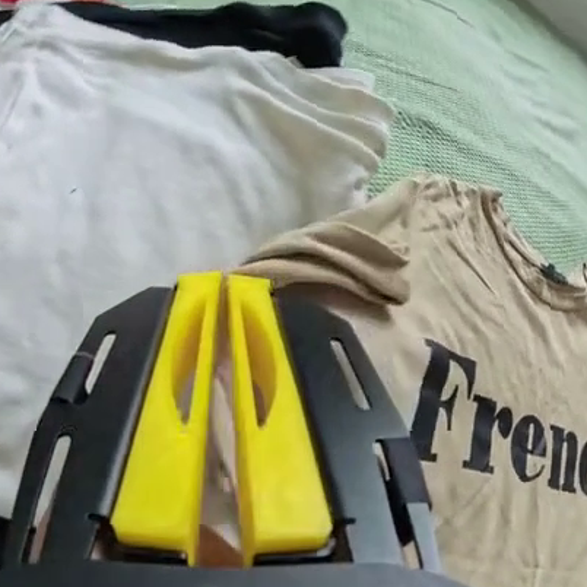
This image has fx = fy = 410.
Query: How far back from the lens is the light brown t-shirt at (530,378)? Reply in plain English.
Result: About 388mm.
Query: The spot at pixel (54,367) and the spot at pixel (459,212): which is further from the camera? Reply in plain English.
Result: Probably the spot at pixel (459,212).
Query: Can you tell if the spot at pixel (5,581) is closer to the camera than the spot at pixel (440,100)?
Result: yes
Query: Let me know the depth of the spot at pixel (508,532). Reply in plain English.
Result: The spot at pixel (508,532) sits about 318mm away.
Query: I want the one farther from the camera, the spot at pixel (562,247) or the spot at pixel (135,520). Reply in plain English.
Result: The more distant is the spot at pixel (562,247).
